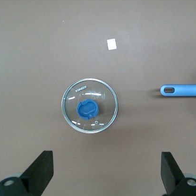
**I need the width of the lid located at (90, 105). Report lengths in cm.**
17.2

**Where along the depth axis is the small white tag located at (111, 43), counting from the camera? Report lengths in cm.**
55.2

